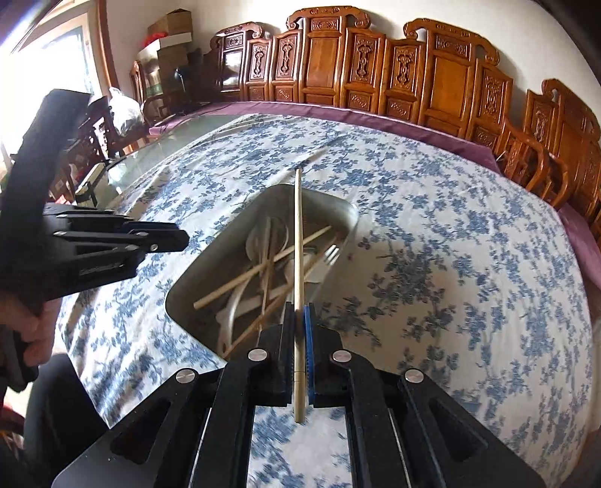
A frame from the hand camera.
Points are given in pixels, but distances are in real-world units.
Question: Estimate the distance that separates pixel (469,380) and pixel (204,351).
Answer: My estimate is 27.4 centimetres.

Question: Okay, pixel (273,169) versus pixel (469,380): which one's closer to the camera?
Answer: Pixel (469,380).

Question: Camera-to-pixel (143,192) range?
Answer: Estimated at 39.7 centimetres.

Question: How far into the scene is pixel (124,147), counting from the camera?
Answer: It's about 115.1 centimetres away.

